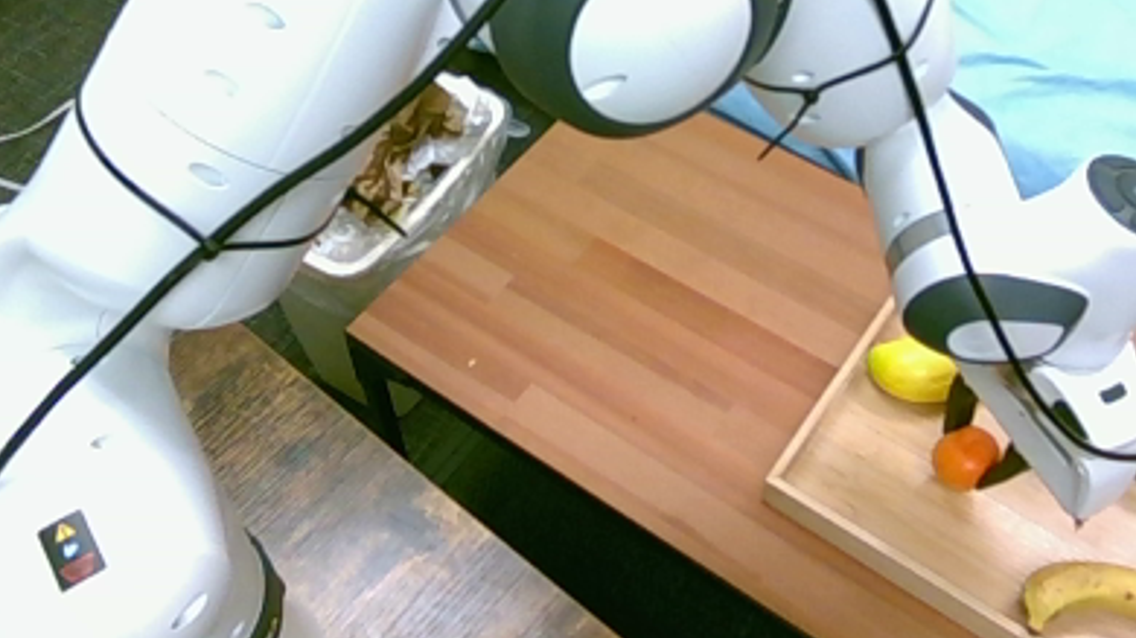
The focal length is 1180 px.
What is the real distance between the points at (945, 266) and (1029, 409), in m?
0.21
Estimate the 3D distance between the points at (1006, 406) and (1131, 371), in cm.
11.0
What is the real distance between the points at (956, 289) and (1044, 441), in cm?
21.9
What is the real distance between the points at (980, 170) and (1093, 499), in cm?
25.8
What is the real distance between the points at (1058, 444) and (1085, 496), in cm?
3.9
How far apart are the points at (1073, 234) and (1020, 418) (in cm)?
22.4
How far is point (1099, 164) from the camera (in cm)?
73.1
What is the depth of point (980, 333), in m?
0.72
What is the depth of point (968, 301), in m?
0.71
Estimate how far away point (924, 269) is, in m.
0.74
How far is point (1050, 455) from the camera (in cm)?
85.9
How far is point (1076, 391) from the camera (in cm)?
79.3
